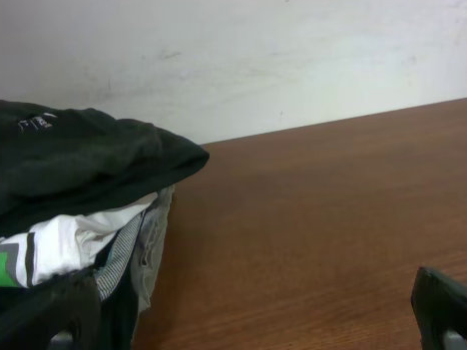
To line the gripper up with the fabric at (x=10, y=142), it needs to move 20.5 centimetres to the left.
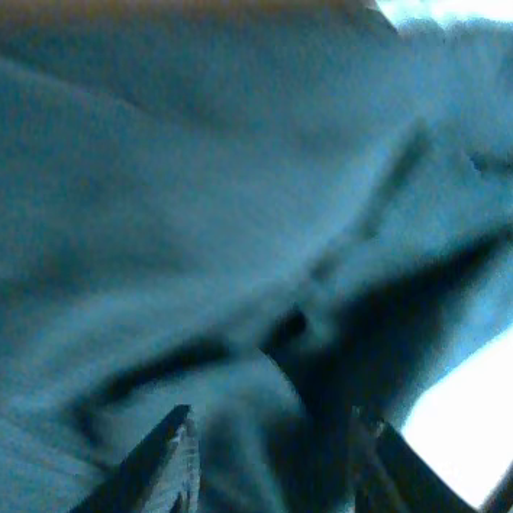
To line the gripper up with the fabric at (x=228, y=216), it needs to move 1.5 centimetres to the left.
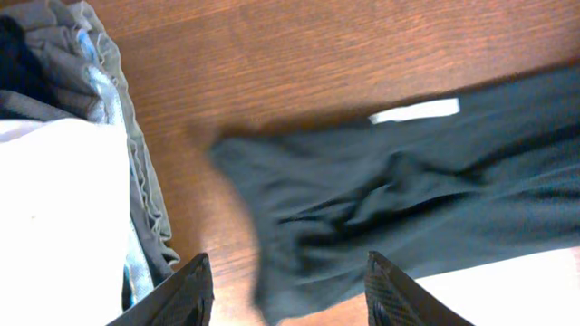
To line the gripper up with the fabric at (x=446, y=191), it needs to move 17.0 centimetres to the right.
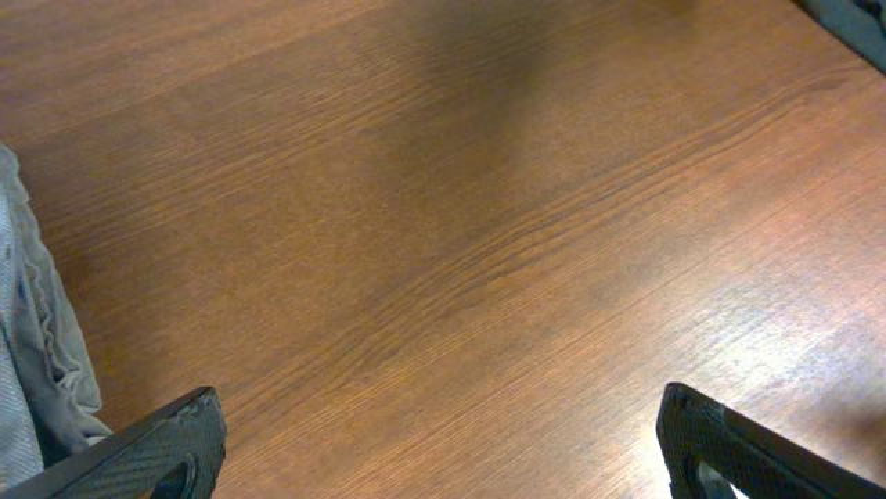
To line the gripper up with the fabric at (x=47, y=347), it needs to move 25.2 centimetres to the left.
